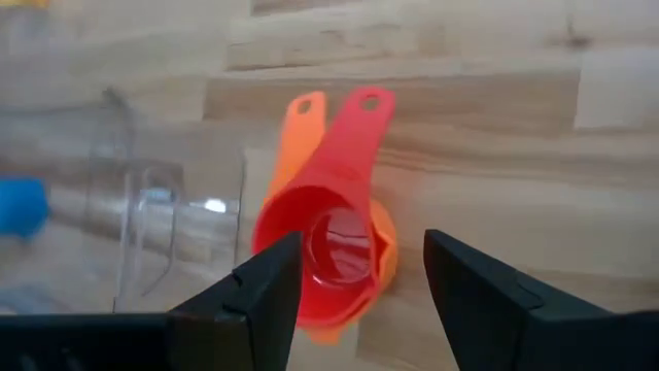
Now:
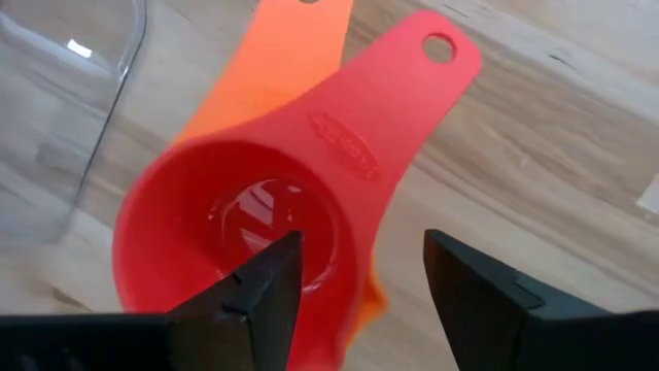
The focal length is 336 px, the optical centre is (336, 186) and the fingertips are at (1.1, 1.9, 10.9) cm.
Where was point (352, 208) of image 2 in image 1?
[354, 198]
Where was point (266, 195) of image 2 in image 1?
[333, 224]
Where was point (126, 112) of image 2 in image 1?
[246, 215]
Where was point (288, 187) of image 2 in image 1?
[338, 210]
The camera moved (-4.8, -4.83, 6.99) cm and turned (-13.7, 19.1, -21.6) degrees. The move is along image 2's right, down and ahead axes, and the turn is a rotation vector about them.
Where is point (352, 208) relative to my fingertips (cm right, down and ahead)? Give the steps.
In image 1: (354, 198)
Lens distortion: small
Corrected for the turn = (354, 198) rotated by (13.7, -19.1, 21.6) degrees = (251, 101)
Shift in y = 101 − 208 = -107 px
Pixels from centre = 101 − 186 = -85 px
Depth = (focal length × move down − pixels from centre × move ahead) ÷ shift = (336 × (-4.83) − (-85) × 6.99) ÷ (-107) = (-1622.88 − (-594.15)) ÷ (-107) = -1028.73 ÷ (-107) = 9.6 cm
Right of the camera = (x − centre x) × depth ÷ focal length = (352 − 336) × 9.6 ÷ 336 = 0.5 cm
Down from the camera = (y − centre y) × depth ÷ focal length = (208 − 186) × 9.6 ÷ 336 = 0.6 cm
From the fingertips = (right, down, depth) − fingertips = (0.5, 0.6, 9.6) − (1.1, 1.9, 10.9) = (-0.6, -1.3, -1.3) cm
Between the fingers? maybe
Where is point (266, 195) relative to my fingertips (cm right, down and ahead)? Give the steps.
In image 1: (333, 224)
Lens distortion: small
Corrected for the turn = (333, 224) rotated by (13.7, -19.1, 21.6) degrees = (219, 118)
Shift in y = 118 − 195 = -77 px
Pixels from centre = 118 − 186 = -68 px
Depth = (focal length × move down − pixels from centre × move ahead) ÷ shift = (336 × (-4.83) − (-68) × 6.99) ÷ (-77) = (-1622.88 − (-475.32)) ÷ (-77) = -1147.56 ÷ (-77) = 14.9 cm
Right of the camera = (x − centre x) × depth ÷ focal length = (266 − 336) × 14.9 ÷ 336 = -3.1 cm
Down from the camera = (y − centre y) × depth ÷ focal length = (195 − 186) × 14.9 ÷ 336 = 0.4 cm
From the fingertips = (right, down, depth) − fingertips = (-3.1, 0.4, 14.9) − (1.1, 1.9, 10.9) = (-4.2, -1.5, 4.0) cm
Between the fingers? no
